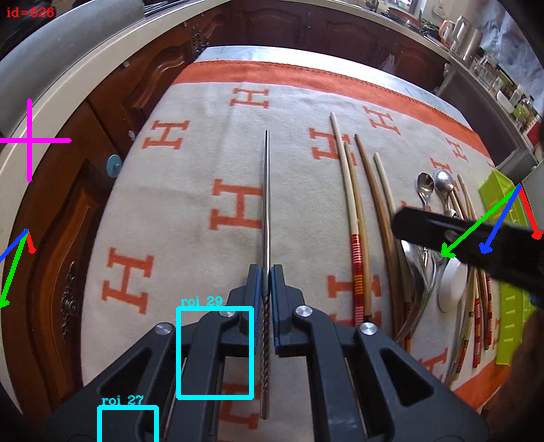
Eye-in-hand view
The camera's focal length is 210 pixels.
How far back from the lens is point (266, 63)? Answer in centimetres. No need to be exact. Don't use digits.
twenty-seven centimetres
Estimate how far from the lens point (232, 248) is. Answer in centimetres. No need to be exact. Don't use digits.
fourteen centimetres
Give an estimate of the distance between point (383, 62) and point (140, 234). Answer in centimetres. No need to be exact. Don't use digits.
one hundred thirteen centimetres
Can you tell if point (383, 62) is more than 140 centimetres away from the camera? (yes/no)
no
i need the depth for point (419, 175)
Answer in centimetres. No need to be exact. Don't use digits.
eighteen centimetres
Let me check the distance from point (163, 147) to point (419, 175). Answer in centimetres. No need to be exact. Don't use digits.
twenty-seven centimetres
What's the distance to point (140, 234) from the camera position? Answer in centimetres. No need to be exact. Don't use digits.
fourteen centimetres
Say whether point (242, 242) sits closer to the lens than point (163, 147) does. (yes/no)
yes
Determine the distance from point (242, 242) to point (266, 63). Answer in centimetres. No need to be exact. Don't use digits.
twenty-nine centimetres
